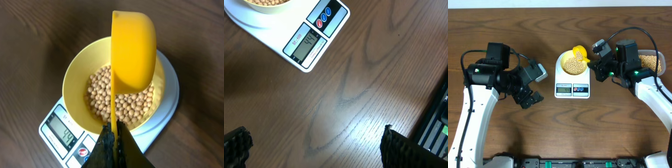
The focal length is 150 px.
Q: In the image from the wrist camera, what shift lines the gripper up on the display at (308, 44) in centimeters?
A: Left by 1.6 cm, up by 1.5 cm
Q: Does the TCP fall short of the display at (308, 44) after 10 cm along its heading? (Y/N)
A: Y
